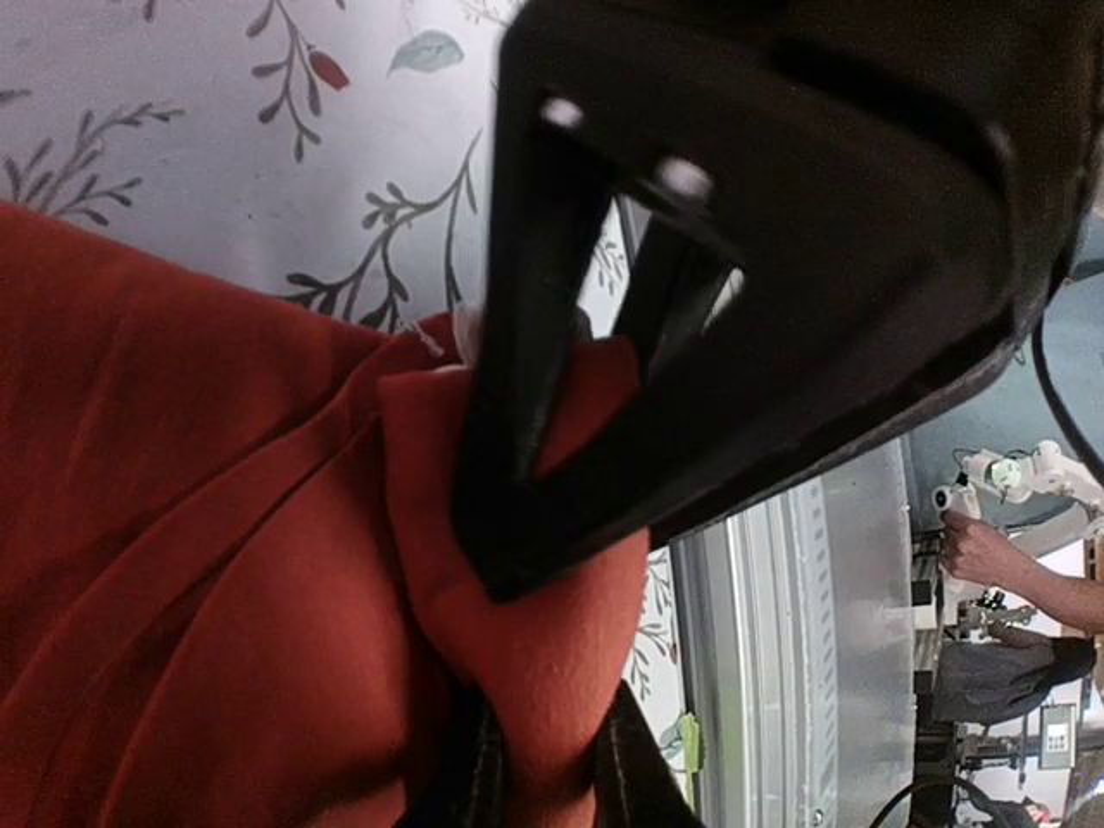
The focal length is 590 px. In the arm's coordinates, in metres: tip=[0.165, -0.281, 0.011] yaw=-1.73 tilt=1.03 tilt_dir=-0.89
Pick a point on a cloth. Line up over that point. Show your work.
Cloth: pixel (247, 613)
Where the gripper would land: (484, 687)
Error right in the picture ≈ -0.051 m
Error up in the picture ≈ 0.018 m
Picture right, in the arm's axes = (cos(yaw), sin(yaw)) = (cos(-1.73), sin(-1.73)) = (-0.159, -0.987)
Picture up, in the arm's axes = (-sin(yaw), cos(yaw)) = (0.987, -0.159)
Move = error right * picture right + error up * picture up = -0.051 * (-0.159, -0.987) + 0.018 * (0.987, -0.159) = (0.026, 0.047) m
New position = tip + move = (0.165, -0.281) + (0.026, 0.047) = (0.191, -0.234) m
Length of the move = sqrt(0.026^2 + 0.047^2) = 0.054 m
Lined up to begin with (within 0.02 m)? 0.054 >= 0.02, so no
